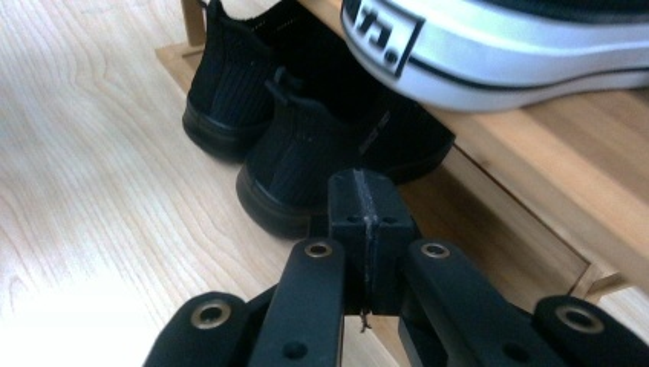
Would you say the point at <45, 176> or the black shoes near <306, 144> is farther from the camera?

the point at <45, 176>

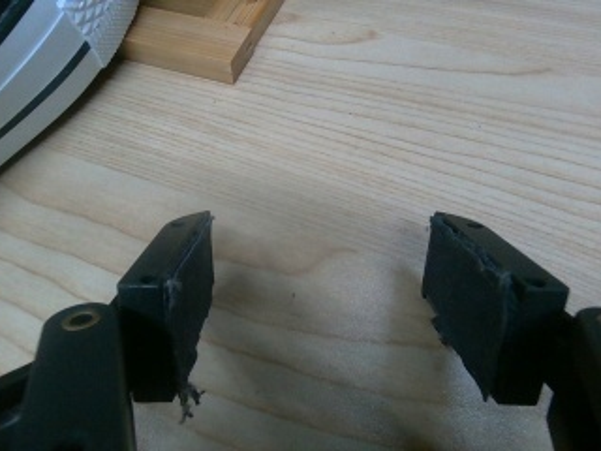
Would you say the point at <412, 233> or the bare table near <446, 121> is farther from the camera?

the bare table near <446, 121>

